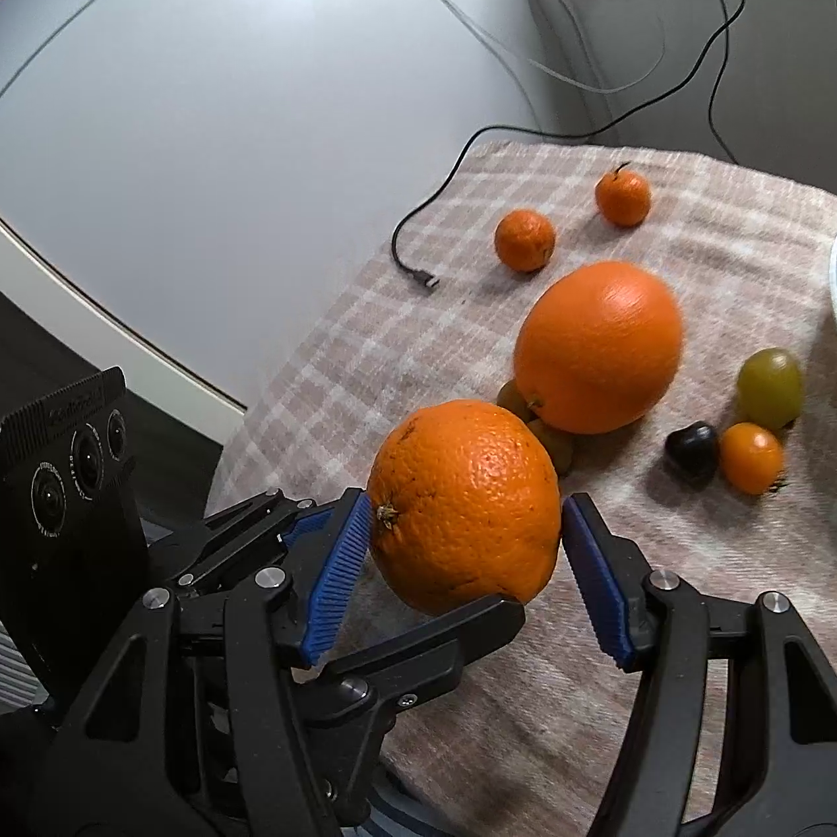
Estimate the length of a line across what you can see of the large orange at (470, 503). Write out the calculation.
Real span ≈ 5.0 cm
Endpoints: (374, 517), (558, 492)
Span in the image = √((558 - 374)² + (517 - 492)²) = 186 px
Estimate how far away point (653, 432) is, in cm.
16.3
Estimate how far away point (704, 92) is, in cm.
33.7
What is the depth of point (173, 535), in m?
0.135
